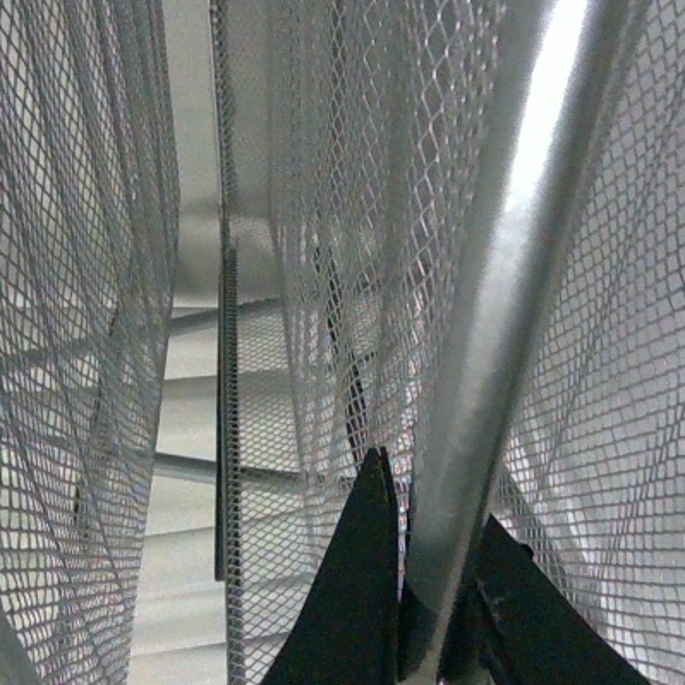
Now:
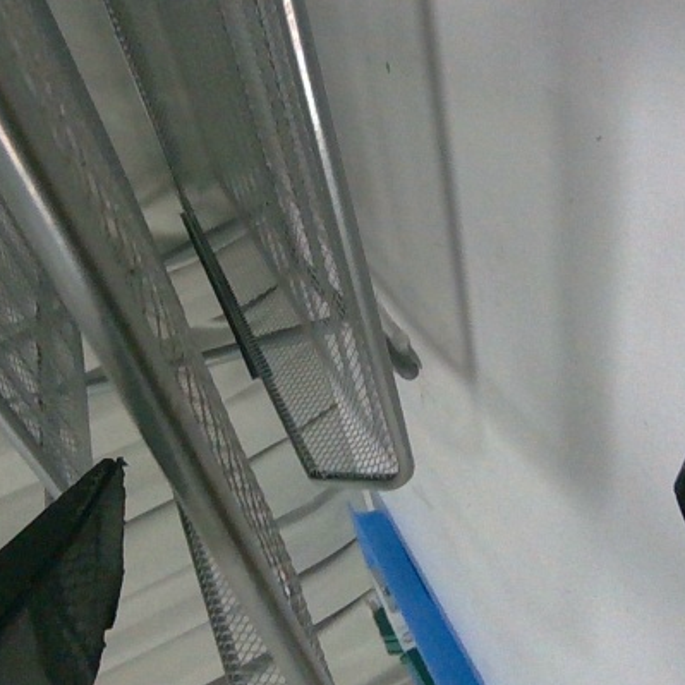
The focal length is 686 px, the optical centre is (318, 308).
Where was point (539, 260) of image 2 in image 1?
out of view
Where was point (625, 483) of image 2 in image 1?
out of view
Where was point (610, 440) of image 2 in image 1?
out of view
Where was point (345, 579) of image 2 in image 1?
hidden
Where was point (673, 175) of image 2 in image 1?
out of view
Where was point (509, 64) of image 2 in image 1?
out of view
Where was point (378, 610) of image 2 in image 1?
out of view
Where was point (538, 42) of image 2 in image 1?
out of view
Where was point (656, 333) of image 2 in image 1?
out of view
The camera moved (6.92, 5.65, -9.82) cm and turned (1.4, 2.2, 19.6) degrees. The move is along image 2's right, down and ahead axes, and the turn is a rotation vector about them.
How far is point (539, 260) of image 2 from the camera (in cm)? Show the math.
In image 1: out of view, so can't triangulate
Estimated depth ≈ 18.6 cm
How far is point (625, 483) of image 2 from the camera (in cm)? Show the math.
In image 1: out of view, so can't triangulate
Estimated depth ≈ 18.8 cm
